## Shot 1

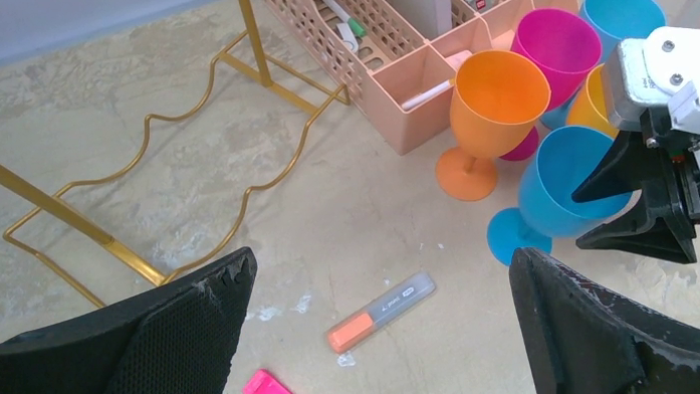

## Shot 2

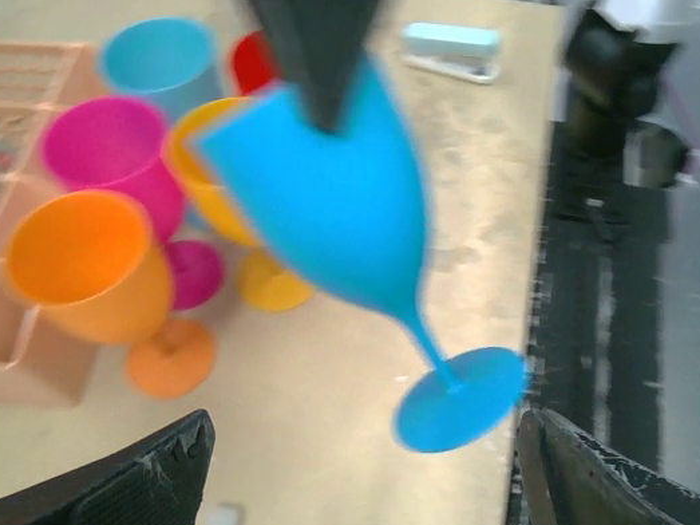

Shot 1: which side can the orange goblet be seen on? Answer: Right.
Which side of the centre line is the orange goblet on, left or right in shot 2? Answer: Left.
